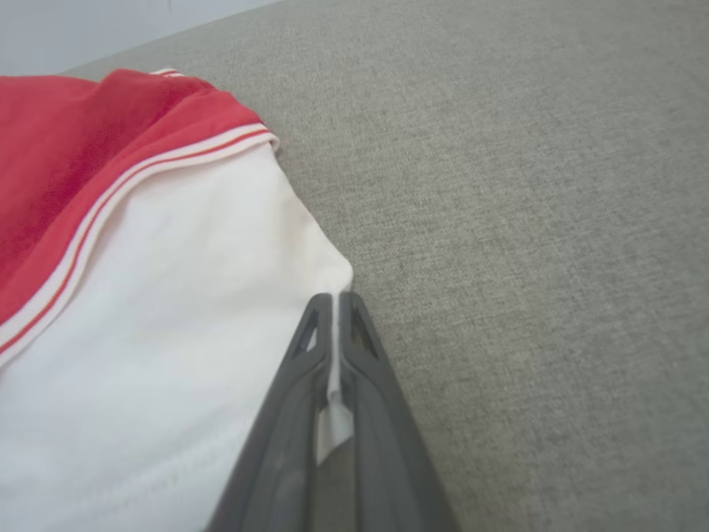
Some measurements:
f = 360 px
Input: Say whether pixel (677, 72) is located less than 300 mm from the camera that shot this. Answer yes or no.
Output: Yes
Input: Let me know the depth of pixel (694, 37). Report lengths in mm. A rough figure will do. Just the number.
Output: 155
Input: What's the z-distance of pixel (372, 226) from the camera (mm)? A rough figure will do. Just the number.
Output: 117
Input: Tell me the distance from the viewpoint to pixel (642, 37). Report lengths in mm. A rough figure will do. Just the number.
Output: 159
